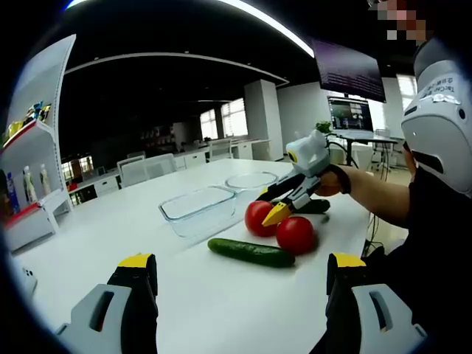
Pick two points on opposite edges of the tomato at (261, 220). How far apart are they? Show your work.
True span ≈ 7.2 cm
Edge pixels: (261, 200), (261, 236)
Span in the image = 236 − 200 = 36 px
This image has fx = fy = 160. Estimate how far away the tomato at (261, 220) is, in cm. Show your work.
Distance from the camera = focal length × true span ÷ span in the image = 160 × 7.2 ÷ 36 = 32.0 cm
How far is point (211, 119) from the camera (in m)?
4.93
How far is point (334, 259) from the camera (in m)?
0.08
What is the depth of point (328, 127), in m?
2.39
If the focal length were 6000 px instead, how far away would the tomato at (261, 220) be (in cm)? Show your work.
Distance from the camera = focal length × true span ÷ span in the image = 6000 × 7.2 ÷ 36 = 1200.0 cm
